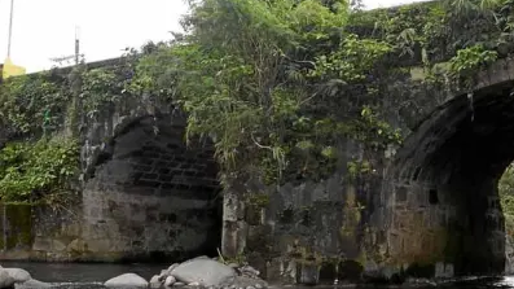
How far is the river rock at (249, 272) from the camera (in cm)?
1101.6
